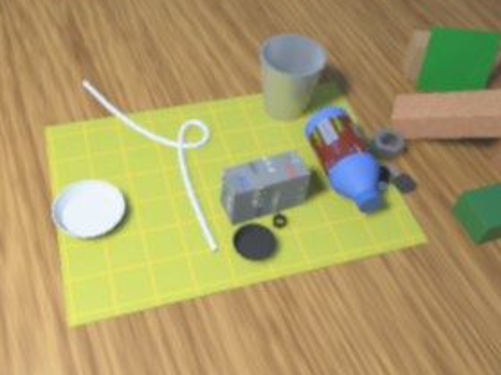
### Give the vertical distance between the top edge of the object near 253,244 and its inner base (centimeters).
1.0 centimetres

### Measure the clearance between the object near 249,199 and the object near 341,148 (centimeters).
3.5 centimetres

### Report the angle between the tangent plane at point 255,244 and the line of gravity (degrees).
89 deg

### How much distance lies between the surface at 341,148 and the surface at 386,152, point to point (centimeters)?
9.1 centimetres

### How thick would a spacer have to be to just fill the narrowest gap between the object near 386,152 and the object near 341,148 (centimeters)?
2.7 centimetres

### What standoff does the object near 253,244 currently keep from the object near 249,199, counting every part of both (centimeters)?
0.9 centimetres

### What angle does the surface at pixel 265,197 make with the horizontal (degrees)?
90 deg

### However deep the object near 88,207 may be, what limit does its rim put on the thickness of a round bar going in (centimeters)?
7.8 centimetres

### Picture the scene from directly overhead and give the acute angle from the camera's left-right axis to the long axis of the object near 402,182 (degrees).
60 deg

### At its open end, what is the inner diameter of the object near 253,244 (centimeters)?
4.6 centimetres

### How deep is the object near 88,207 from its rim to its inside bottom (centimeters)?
1.2 centimetres

